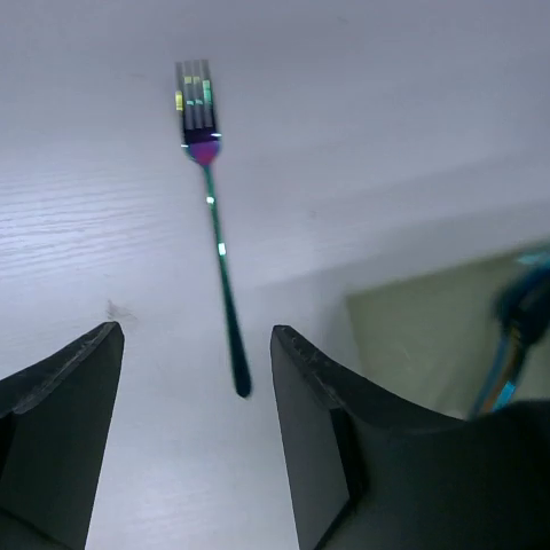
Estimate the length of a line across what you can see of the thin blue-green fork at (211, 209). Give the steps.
Physical size ~ 21.4 cm
Edges: (189, 61), (239, 396)
Size in the image = sqrt((239 - 189)**2 + (396 - 61)**2) = 339 px
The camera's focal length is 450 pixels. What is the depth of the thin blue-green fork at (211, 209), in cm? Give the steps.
Depth = focal length * physical size / size in the image = 450 * 21.4 / 339 = 28.4 cm
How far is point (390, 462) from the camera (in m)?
0.053
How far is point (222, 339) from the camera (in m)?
0.285
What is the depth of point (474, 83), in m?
0.295
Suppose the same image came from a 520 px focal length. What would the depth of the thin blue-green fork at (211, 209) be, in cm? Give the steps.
Depth = focal length * physical size / size in the image = 520 * 21.4 / 339 = 32.8 cm
